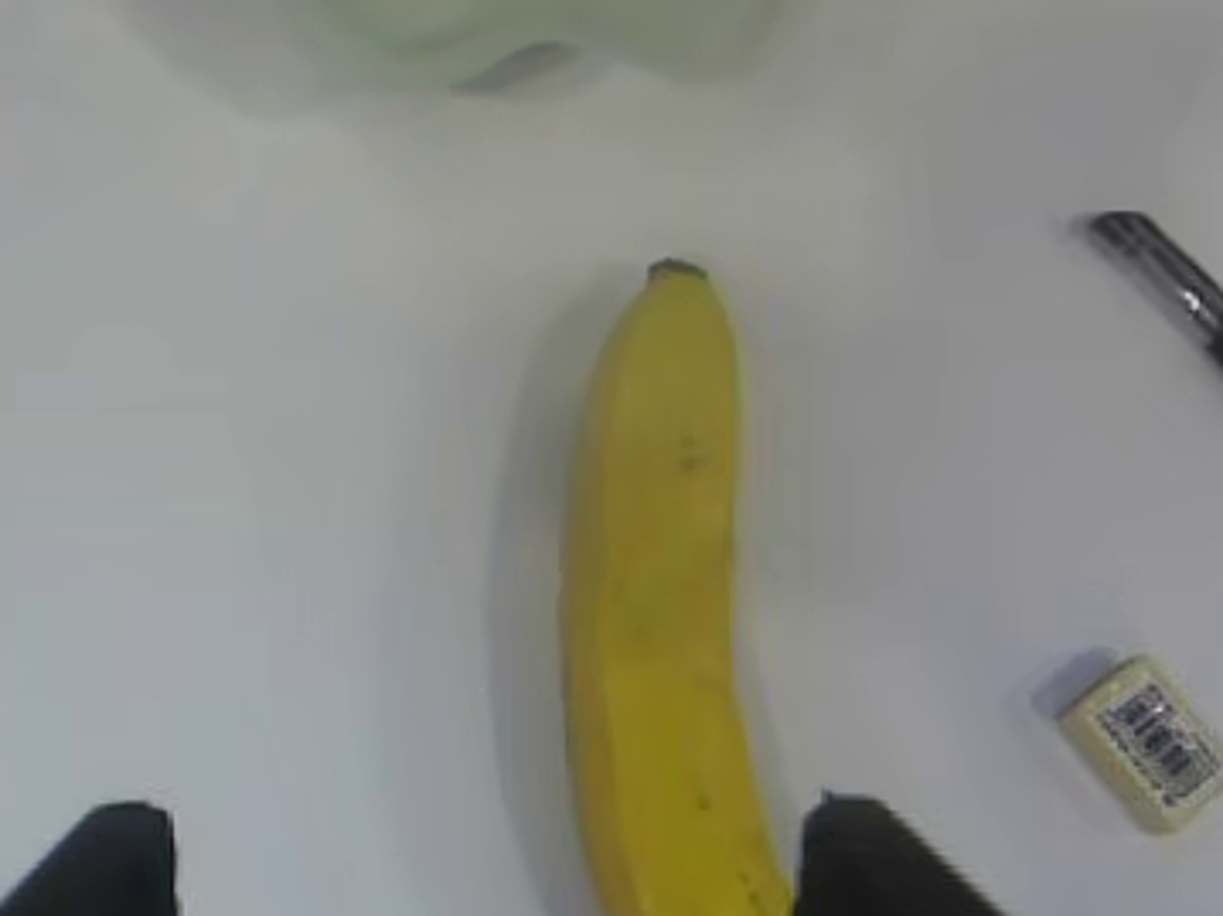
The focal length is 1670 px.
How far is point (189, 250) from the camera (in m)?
0.389
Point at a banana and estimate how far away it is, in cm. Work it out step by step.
Position in the image: (676, 835)
Edges: (570, 718), (737, 702)
Size in the image = sqrt((737 - 570)^2 + (718 - 702)^2) = 168 px
True size ≈ 3.3 cm
Distance from the camera = focal length * true size / size in the image = 1670 * 3.3 / 168 = 32.8 cm
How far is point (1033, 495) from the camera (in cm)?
38.4
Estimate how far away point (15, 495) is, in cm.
36.8
